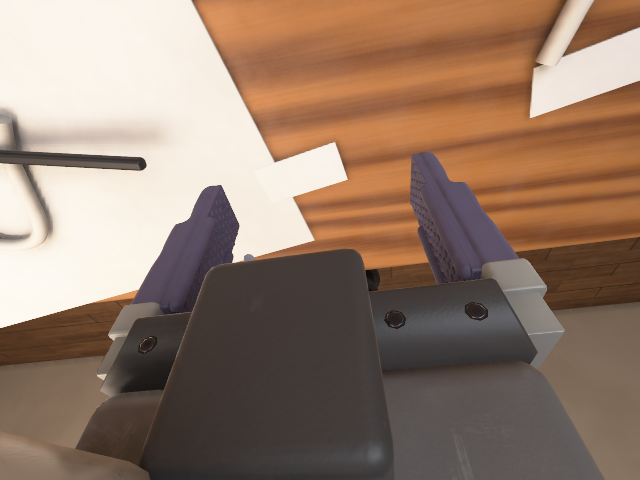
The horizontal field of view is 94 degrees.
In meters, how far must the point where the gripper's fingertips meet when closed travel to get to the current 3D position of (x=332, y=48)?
0.184

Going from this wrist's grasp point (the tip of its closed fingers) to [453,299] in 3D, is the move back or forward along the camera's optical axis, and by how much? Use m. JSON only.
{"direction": "back", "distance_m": 0.087}

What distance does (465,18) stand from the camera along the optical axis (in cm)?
25.3

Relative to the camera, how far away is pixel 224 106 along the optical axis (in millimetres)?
296

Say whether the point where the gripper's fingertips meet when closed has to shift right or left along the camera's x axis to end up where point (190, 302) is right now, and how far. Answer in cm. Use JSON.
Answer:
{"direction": "left", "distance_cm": 4.7}

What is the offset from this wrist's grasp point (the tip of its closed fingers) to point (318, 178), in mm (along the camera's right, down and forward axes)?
(-1, -48, 196)

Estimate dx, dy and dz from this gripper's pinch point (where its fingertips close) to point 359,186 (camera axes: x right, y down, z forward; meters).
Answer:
(0.049, -0.041, 0.208)

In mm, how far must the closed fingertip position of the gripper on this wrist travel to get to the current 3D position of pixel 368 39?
190

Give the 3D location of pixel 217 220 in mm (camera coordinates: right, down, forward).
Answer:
(-48, -9, 140)

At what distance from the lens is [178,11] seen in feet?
0.805

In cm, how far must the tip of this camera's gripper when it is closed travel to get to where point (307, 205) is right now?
22.8

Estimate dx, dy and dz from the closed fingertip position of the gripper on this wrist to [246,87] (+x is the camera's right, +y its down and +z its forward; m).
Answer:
(-0.070, -0.122, 0.131)

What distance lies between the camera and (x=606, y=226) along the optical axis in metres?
0.412

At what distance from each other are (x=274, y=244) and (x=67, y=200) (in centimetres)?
26.1

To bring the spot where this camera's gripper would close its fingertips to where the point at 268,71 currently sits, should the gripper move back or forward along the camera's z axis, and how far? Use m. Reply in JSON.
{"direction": "forward", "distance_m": 0.122}

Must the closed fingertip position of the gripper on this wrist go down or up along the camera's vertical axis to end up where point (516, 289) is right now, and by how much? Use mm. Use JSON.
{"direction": "down", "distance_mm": 38}

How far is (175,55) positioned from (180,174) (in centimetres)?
12.4

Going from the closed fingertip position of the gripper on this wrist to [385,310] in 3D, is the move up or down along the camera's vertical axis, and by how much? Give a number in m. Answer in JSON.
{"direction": "down", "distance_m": 0.041}

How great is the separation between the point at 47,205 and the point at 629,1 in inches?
24.86

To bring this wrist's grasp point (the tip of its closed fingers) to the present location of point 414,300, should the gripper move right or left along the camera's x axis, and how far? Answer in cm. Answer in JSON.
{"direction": "right", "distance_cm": 2.3}
